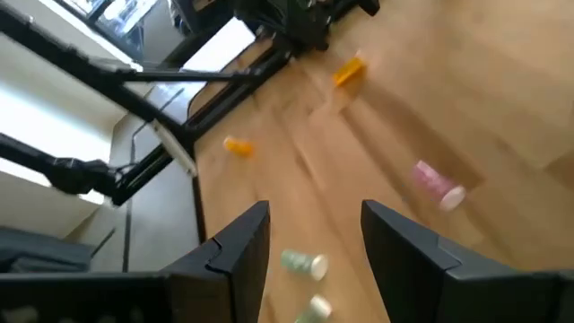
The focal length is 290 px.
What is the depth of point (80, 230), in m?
2.69
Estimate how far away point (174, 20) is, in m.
1.01
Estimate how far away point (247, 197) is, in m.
0.52
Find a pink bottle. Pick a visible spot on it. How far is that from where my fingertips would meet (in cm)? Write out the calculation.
Where the fingertips would meet: pixel (321, 211), depth ≈ 10.9 cm
Pink bottle: pixel (447, 192), depth ≈ 33.9 cm
Ahead = object depth − fingertip depth = 33.9 − 10.9 = 23.0 cm
Right of the fingertips ≈ 16.9 cm
Down from the fingertips ≈ 1.7 cm
Straight-line distance = √(ahead² + right² + down²) = √(23.0² + 16.9² + 1.7²) = 28.6 cm
